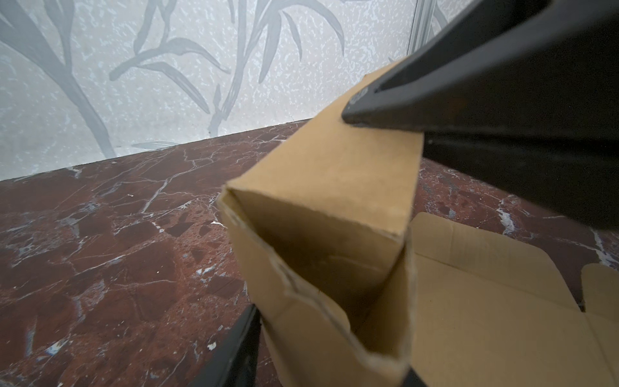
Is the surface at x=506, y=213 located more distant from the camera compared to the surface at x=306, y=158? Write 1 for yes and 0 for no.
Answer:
1
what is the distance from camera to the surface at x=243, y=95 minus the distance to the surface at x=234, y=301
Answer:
That's about 0.320m.
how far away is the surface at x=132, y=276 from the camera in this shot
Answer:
Estimated at 0.218m.
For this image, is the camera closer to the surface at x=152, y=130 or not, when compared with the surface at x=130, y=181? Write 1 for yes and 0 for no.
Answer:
0
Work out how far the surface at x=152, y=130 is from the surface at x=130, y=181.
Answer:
0.159m
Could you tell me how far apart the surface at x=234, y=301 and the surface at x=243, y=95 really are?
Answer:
I get 0.450m.
